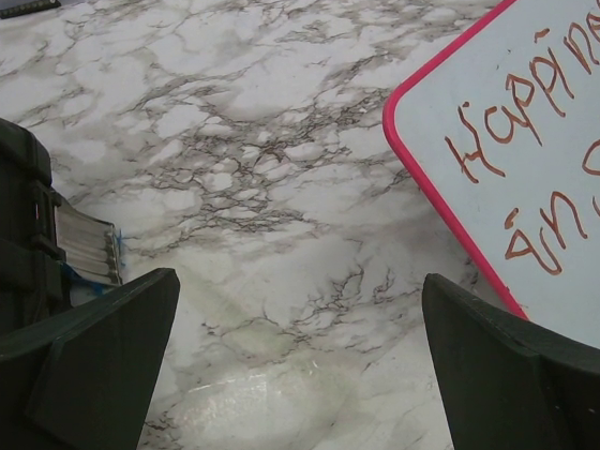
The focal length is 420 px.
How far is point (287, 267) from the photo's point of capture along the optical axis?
38.3 cm

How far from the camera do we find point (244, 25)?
536 mm

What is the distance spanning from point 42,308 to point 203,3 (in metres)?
0.45

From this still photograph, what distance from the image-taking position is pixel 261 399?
33.3 centimetres

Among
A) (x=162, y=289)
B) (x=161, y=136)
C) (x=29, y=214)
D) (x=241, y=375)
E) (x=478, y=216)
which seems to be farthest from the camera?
(x=161, y=136)

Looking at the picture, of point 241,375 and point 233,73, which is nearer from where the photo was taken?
point 241,375

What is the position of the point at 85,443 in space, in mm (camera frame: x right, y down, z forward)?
(-47, 48, 91)

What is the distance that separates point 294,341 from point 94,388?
0.27m

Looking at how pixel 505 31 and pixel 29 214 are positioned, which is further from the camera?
pixel 29 214

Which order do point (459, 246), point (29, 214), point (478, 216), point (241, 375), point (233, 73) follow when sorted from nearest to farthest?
point (478, 216), point (29, 214), point (241, 375), point (459, 246), point (233, 73)

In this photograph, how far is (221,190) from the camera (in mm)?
425

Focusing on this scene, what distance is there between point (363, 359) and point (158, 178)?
271mm

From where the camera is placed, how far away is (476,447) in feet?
0.31

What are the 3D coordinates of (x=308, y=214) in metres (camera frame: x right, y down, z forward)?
(0.008, -0.010, 0.406)

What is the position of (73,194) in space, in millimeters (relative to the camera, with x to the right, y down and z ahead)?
(-232, -31, 434)

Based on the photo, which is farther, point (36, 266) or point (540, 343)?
point (36, 266)

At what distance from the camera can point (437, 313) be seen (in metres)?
0.13

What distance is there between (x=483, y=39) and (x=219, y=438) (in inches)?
13.53

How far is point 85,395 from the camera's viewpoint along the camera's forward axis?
91 mm

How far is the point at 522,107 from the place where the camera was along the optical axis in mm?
275

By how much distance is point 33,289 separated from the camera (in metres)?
0.27

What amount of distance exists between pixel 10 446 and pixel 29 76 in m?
0.57

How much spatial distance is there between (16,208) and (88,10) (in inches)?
15.67
